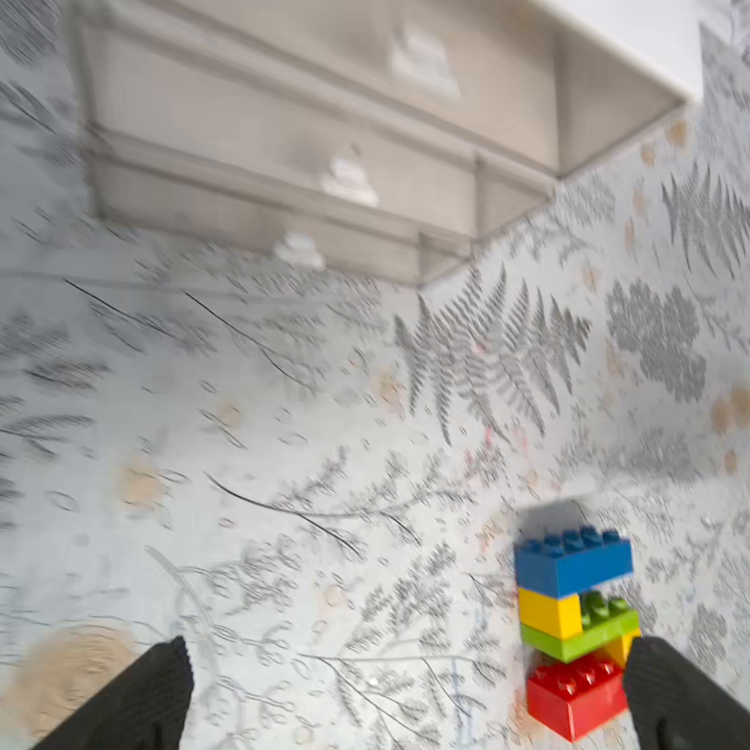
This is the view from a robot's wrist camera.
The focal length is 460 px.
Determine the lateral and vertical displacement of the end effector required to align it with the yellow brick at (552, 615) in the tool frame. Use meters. Shift 0.081m to the right and 0.119m down.
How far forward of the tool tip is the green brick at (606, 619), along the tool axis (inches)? About 4.6in along the axis.
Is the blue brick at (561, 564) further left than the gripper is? No.
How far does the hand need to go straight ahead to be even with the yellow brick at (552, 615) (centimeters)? 10.7cm in the pointing direction.
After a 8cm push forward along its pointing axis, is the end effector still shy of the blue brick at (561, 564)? Yes.
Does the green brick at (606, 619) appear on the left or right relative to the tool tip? The green brick at (606, 619)? right.
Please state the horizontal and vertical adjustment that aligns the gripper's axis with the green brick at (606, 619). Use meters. It's 0.116m to the right and 0.132m down in the gripper's frame.
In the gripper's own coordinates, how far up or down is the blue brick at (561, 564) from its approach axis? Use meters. The up/down move of the end effector in its own frame that lines it up with the blue brick at (561, 564) is 0.095m down.
